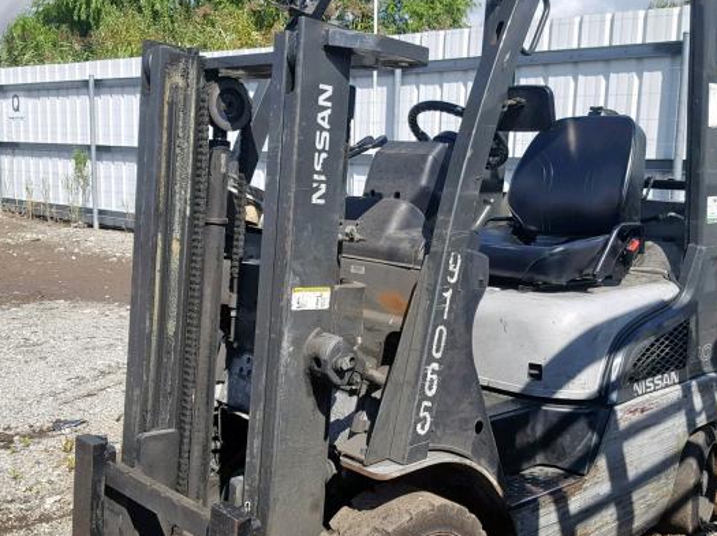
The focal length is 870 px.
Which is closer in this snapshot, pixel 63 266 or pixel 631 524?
pixel 631 524

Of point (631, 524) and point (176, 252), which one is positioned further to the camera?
point (631, 524)

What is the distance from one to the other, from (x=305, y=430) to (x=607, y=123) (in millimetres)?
2667

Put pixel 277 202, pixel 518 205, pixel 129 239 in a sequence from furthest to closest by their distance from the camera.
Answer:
pixel 129 239 > pixel 518 205 > pixel 277 202

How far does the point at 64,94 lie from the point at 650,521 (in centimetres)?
1559

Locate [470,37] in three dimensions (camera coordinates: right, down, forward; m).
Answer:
(1.43, -2.94, 11.11)

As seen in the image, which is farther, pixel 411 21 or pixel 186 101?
pixel 411 21

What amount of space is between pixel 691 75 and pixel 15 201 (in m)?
16.8

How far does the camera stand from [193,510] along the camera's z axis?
273cm

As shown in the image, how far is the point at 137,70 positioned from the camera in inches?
629

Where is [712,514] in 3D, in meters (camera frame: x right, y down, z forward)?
(1.93, 1.35, 4.77)

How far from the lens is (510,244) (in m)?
4.48

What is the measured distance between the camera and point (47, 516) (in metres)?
4.64

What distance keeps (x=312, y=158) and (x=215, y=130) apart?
2.05ft

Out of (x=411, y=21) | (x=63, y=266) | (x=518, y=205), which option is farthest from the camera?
(x=411, y=21)

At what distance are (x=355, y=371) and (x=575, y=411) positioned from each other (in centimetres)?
140

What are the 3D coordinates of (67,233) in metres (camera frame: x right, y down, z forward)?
(-5.28, -0.62, 15.90)

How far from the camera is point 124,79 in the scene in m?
15.9

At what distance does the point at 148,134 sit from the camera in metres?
2.96

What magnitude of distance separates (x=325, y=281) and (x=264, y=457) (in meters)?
0.57

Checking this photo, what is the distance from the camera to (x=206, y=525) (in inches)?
105

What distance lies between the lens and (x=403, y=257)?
2.99 metres

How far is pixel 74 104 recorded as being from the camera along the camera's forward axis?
17.0m
